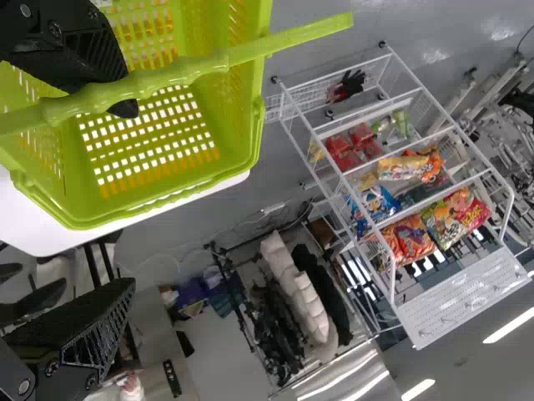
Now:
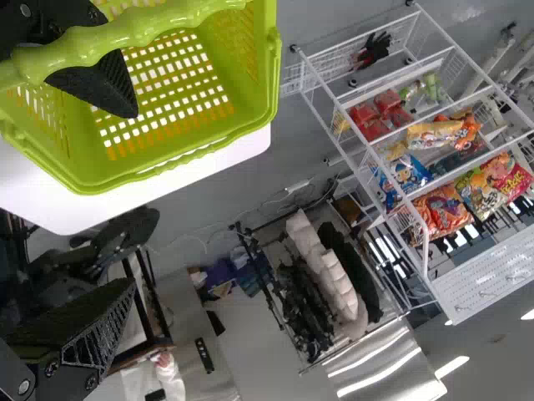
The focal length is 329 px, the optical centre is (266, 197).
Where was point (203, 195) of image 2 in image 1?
[179, 213]
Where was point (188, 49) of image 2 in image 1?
[180, 97]
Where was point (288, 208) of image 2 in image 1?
[263, 229]
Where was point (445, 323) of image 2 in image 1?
[412, 347]
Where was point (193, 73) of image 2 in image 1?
[183, 120]
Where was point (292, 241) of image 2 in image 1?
[266, 262]
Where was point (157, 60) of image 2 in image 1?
[150, 106]
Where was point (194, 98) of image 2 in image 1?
[184, 142]
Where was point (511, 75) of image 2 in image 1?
[472, 114]
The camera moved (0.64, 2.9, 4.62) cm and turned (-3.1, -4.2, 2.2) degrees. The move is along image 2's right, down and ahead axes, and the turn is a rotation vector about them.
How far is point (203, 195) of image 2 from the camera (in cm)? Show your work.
In image 1: (179, 213)
Lens distortion: small
With the camera's turn undone = (179, 213) rotated by (3.1, 4.2, -2.2) degrees = (205, 198)
Disparity in y = 198 - 195 = 3 px, too small to triangulate
Depth ≈ 267.7 cm
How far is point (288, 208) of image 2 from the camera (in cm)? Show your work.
In image 1: (263, 229)
Lens distortion: small
With the camera's turn undone = (263, 229) rotated by (3.1, 4.2, -2.2) degrees = (288, 211)
Disparity in y = 211 - 208 = 3 px, too small to triangulate
Depth ≈ 372.2 cm
